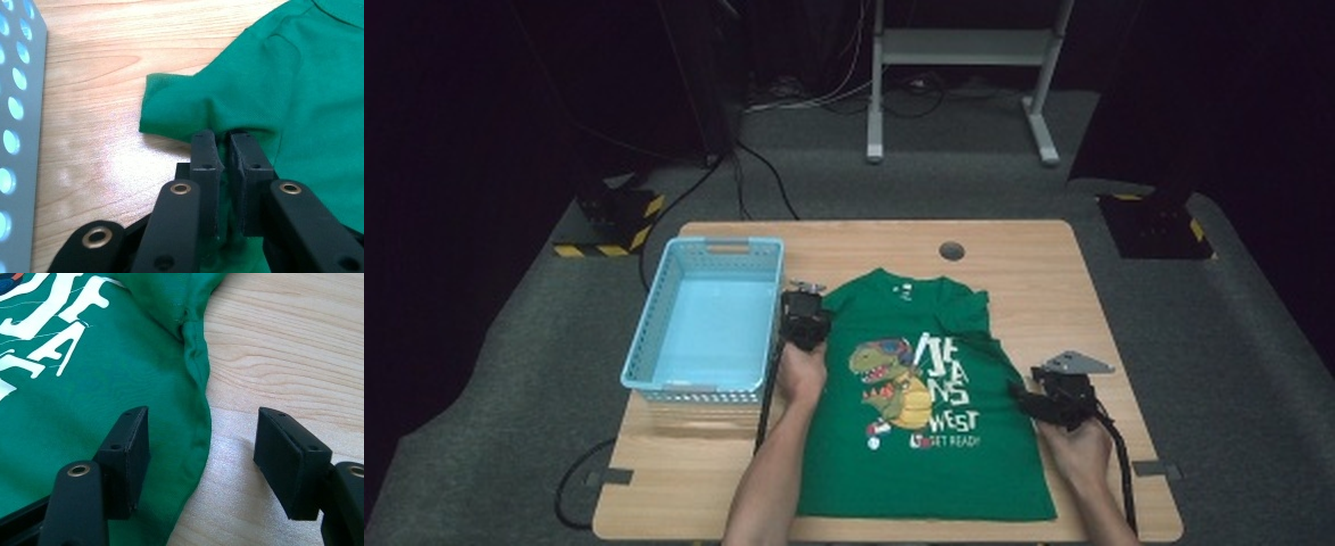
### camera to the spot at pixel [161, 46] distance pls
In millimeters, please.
145

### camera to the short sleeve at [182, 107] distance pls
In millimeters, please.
99

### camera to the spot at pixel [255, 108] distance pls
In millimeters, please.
103

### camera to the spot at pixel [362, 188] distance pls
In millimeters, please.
91

